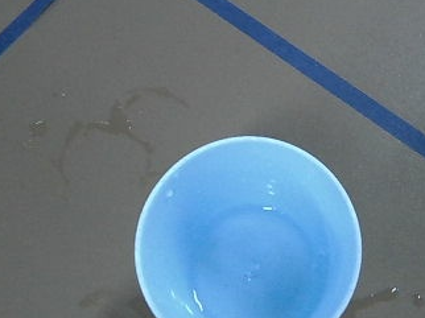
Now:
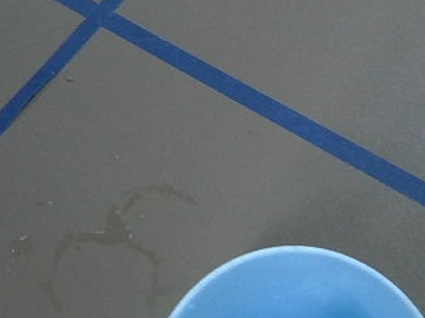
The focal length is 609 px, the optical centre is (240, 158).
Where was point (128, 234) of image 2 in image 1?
[128, 126]
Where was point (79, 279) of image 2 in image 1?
[86, 159]
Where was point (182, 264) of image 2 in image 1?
[171, 154]
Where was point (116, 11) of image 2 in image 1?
out of view
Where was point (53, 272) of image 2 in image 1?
[64, 152]
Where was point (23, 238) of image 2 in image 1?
[39, 122]
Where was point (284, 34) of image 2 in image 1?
out of view
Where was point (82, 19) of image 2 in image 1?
out of view
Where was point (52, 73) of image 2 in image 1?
out of view
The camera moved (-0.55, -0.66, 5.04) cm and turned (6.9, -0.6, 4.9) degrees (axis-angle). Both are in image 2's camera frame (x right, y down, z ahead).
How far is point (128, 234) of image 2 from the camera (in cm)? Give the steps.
In image 1: (128, 126)
Lens distortion: small
With the camera's turn undone = (128, 126) rotated by (-6.9, 0.6, -4.9) degrees = (135, 209)
Parallax in y = 209 − 234 = -25 px
Pixels from centre = 209 − 158 = 51 px
Depth = (focal length × move down − pixels from centre × move ahead) / parallax = (609 × (-0.66) − 51 × 5.04) / (-25) = (-401.94 − 257.04) / (-25) = -658.98 / (-25) = 26.4 cm
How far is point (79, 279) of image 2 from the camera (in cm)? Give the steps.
In image 1: (86, 159)
Lens distortion: small
With the camera's turn undone = (86, 159) rotated by (-6.9, 0.6, -4.9) degrees = (95, 246)
Parallax in y = 246 − 279 = -33 px
Pixels from centre = 246 − 158 = 88 px
Depth = (focal length × move down − pixels from centre × move ahead) / parallax = (609 × (-0.66) − 88 × 5.04) / (-33) = (-401.94 − 443.52) / (-33) = -845.46 / (-33) = 25.6 cm
